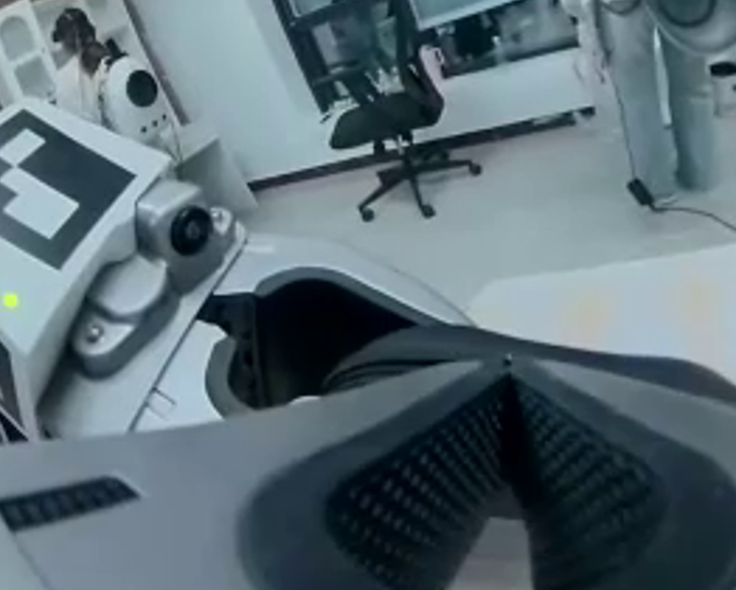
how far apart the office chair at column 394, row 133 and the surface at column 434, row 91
0.30 m

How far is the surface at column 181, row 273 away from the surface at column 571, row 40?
2.60 m

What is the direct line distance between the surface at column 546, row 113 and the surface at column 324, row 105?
1.47 m

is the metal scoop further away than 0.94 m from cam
not in the image

